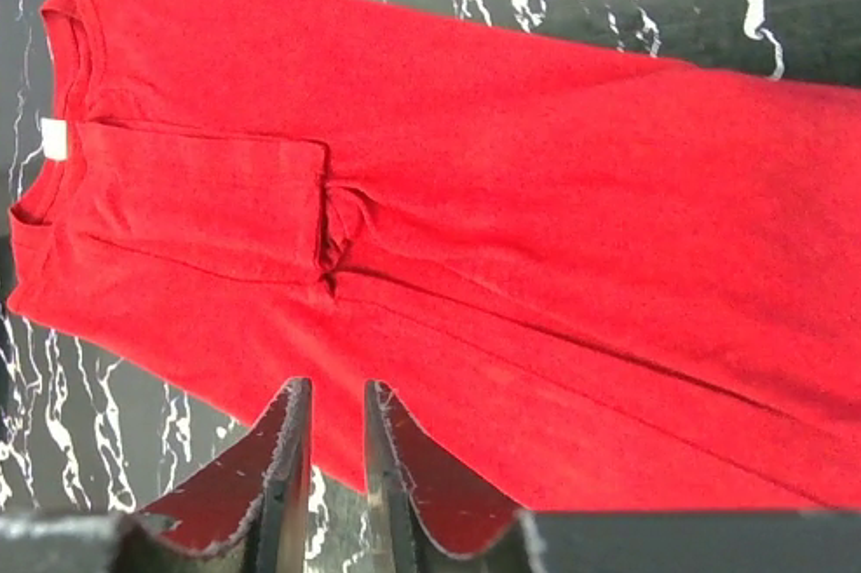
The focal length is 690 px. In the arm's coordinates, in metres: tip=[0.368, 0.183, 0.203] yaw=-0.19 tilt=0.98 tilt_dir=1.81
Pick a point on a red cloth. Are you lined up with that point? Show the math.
Red cloth: pixel (609, 265)
Going straight down, the gripper lands at: (557, 344)
Offset right in the picture ≈ 0.022 m
Offset up in the picture ≈ 0.035 m
Picture right, in the arm's axes = (cos(yaw), sin(yaw)) = (cos(-0.19), sin(-0.19)) = (0.982, -0.189)
Picture up, in the arm's axes = (-sin(yaw), cos(yaw)) = (0.189, 0.982)
Move = offset right · picture right + offset up · picture up = 0.022 · (0.982, -0.189) + 0.035 · (0.189, 0.982) = (0.028, 0.030) m
Goal = tip + move = (0.368, 0.183) + (0.028, 0.030) = (0.396, 0.213) m
Length of the move = √(0.028² + 0.030²) = 0.041 m
Lined up (within 0.02 m)? 0.041 ≥ 0.02, so no
